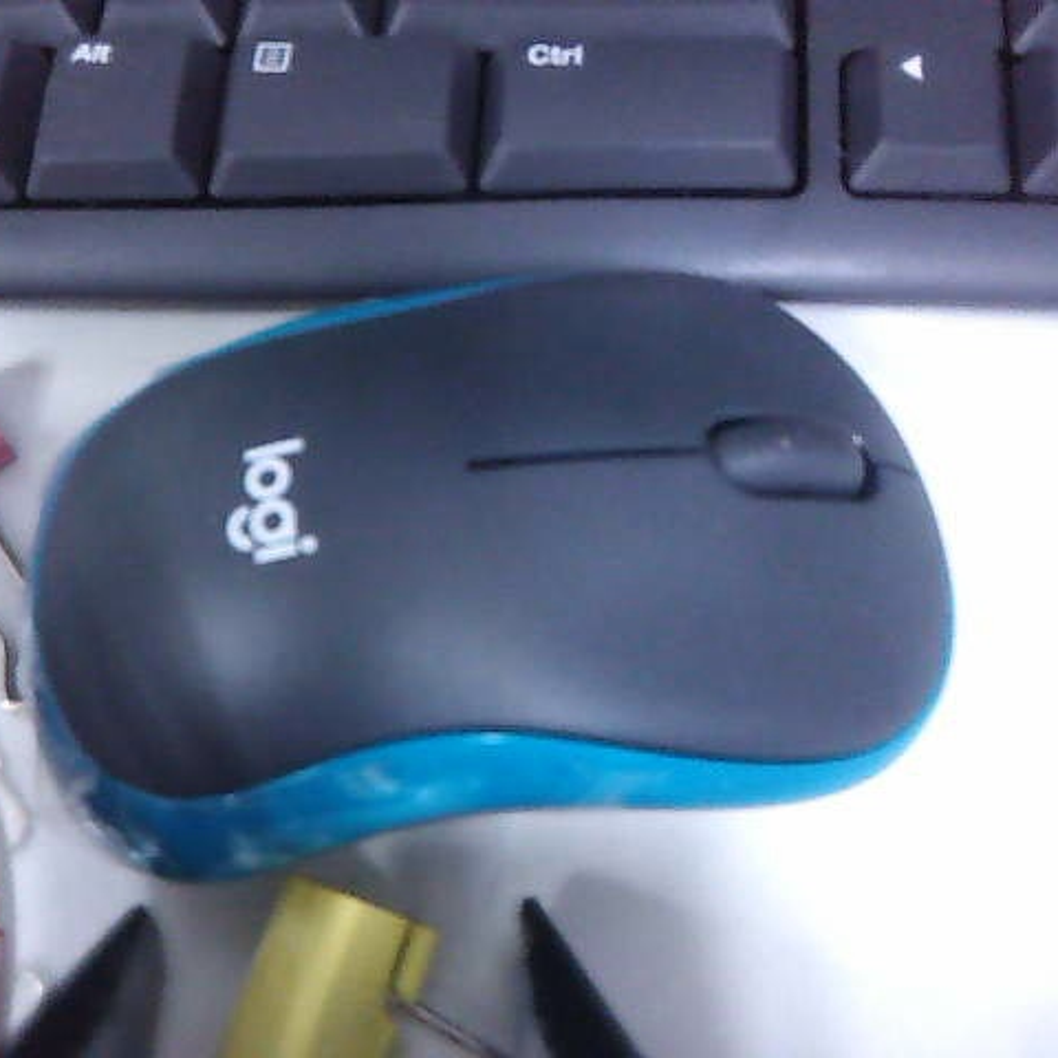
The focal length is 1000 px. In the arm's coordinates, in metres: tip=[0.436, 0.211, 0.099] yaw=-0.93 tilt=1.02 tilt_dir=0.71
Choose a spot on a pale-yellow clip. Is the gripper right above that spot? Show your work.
Pale-yellow clip: at (329, 970)
Going straight down, the gripper lands at: (346, 915)
Offset right in the picture ≈ -0.001 m
Offset up in the picture ≈ -0.005 m
Picture right, in the arm's axes = (cos(yaw), sin(yaw)) = (cos(-0.93), sin(-0.93)) = (0.598, -0.802)
Picture up, in the arm's axes = (-sin(yaw), cos(yaw)) = (0.802, 0.598)
Move = offset right × picture right + offset up × picture up = -0.001 × (0.598, -0.802) + (-0.005) × (0.802, 0.598) = (-0.005, -0.002) m
Target = tip + move = (0.436, 0.211) + (-0.005, -0.002) = (0.431, 0.209) m
Length of the move = √((-0.005)² + (-0.002)²) = 0.005 m
Lined up (within 0.02 m)? 0.005 < 0.02, so yes
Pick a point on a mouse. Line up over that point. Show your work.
Mouse: at (494, 574)
Going straight down, the gripper lands at: (346, 915)
Offset right in the picture ≈ 0.016 m
Offset up in the picture ≈ 0.024 m
Picture right, in the arm's axes = (cos(yaw), sin(yaw)) = (cos(-0.93), sin(-0.93)) = (0.598, -0.802)
Picture up, in the arm's axes = (-sin(yaw), cos(yaw)) = (0.802, 0.598)
Move = offset right × picture right + offset up × picture up = 0.016 × (0.598, -0.802) + 0.024 × (0.802, 0.598) = (0.029, 0.002) m
Target = tip + move = (0.436, 0.211) + (0.029, 0.002) = (0.465, 0.213) m
Length of the move = √(0.029² + 0.002²) = 0.029 m
Lined up to begin with (within 0.02 m)? 0.029 ≥ 0.02, so no
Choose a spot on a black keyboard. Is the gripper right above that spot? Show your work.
Black keyboard: at (386, 133)
Going straight down, the gripper lands at: (346, 915)
Offset right in the picture ≈ 0.002 m
Offset up in the picture ≈ 0.088 m
Picture right, in the arm's axes = (cos(yaw), sin(yaw)) = (cos(-0.93), sin(-0.93)) = (0.598, -0.802)
Picture up, in the arm's axes = (-sin(yaw), cos(yaw)) = (0.802, 0.598)
Move = offset right × picture right + offset up × picture up = 0.002 × (0.598, -0.802) + 0.088 × (0.802, 0.598) = (0.072, 0.051) m
Target = tip + move = (0.436, 0.211) + (0.072, 0.051) = (0.508, 0.262) m
Length of the move = √(0.072² + 0.051²) = 0.088 m
Lined up (within 0.02 m)? 0.088 ≥ 0.02, so no
